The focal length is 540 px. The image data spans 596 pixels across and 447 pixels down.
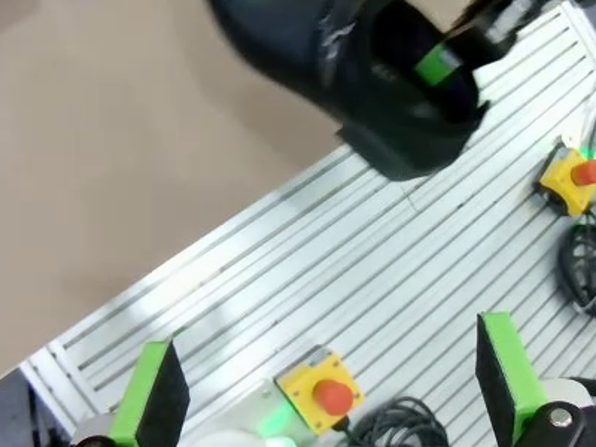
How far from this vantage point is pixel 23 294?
450mm

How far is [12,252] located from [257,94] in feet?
0.92

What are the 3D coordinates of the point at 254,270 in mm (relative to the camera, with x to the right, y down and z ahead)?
(-54, 57, 658)

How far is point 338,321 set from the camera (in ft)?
2.25

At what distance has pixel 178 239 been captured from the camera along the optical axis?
19.54 inches

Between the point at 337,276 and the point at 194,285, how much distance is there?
0.594 ft

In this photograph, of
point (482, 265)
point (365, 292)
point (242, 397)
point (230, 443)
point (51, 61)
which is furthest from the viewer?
point (482, 265)

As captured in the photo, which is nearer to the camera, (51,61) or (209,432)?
(51,61)

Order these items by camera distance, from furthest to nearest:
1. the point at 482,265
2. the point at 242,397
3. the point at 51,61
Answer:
the point at 482,265, the point at 242,397, the point at 51,61

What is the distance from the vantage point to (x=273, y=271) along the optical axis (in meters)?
0.67

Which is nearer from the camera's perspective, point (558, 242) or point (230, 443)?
point (230, 443)

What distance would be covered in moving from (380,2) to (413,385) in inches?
21.22

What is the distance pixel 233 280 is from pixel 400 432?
0.30m

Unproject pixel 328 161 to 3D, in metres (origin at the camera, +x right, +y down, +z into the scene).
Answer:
(0.039, -0.079, 0.688)

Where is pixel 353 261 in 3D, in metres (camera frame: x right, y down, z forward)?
(0.072, 0.049, 0.696)

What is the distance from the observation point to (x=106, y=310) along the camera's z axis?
1.975 feet

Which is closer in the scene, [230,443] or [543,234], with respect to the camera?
[230,443]

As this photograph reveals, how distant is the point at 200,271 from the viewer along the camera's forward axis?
639 millimetres

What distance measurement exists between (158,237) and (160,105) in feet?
0.41

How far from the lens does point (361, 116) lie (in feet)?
1.18

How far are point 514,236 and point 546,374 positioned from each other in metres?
0.23

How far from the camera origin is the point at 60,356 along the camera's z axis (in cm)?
58.4

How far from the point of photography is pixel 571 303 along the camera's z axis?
80.0cm
